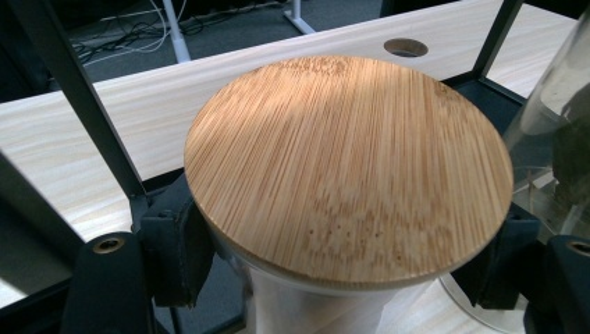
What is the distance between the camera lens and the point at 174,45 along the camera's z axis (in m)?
1.67

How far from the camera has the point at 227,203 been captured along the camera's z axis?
4.8cm

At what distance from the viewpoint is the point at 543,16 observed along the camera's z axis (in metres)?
0.41

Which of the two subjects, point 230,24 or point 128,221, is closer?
point 128,221

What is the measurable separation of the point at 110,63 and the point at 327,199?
190.4cm

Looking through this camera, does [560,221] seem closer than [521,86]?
Yes

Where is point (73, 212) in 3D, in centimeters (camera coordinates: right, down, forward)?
(-14.5, 3.0, 19.6)

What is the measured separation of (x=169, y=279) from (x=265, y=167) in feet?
0.12

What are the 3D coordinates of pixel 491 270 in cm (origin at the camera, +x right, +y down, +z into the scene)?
(4.5, 2.4, 6.7)

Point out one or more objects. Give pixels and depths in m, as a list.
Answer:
- bamboo lid (348,167): 0.052 m

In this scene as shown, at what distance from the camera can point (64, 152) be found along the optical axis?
0.774ft

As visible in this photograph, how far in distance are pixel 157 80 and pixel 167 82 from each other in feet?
0.04

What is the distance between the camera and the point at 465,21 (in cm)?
40.0

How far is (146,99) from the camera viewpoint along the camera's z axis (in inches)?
11.22

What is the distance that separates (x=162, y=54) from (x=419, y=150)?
6.094ft

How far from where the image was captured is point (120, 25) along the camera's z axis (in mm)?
1798

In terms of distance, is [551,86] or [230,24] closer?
[551,86]

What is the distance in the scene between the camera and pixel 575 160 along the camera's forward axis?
0.09m
